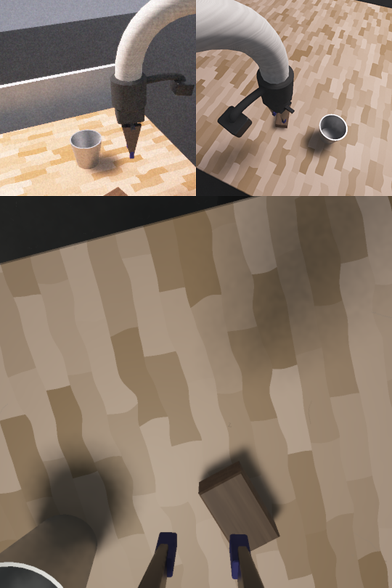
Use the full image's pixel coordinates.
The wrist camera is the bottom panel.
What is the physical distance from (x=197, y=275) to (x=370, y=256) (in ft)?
0.445

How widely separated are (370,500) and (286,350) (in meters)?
0.155

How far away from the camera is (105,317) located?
24.9cm

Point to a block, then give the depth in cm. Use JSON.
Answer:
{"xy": [237, 506], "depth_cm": 24.7}

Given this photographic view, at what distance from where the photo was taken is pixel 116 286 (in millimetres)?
245

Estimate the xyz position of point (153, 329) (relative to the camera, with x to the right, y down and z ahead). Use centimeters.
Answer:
(-3.4, -5.1, 24.9)

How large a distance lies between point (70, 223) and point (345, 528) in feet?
3.316

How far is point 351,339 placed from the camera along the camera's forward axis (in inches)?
9.61

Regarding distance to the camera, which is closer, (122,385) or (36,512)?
(122,385)

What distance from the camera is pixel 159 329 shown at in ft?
0.817

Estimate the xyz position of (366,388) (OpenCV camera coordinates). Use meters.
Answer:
(0.143, -0.003, 0.250)

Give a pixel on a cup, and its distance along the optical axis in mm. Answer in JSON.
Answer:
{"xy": [45, 555], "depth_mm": 218}

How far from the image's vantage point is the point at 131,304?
0.247m

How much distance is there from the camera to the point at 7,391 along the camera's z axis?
0.263 meters

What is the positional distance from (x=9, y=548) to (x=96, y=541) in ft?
0.240

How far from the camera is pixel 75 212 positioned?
2.938ft

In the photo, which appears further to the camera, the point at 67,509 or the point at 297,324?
the point at 67,509

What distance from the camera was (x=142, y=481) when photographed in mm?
272
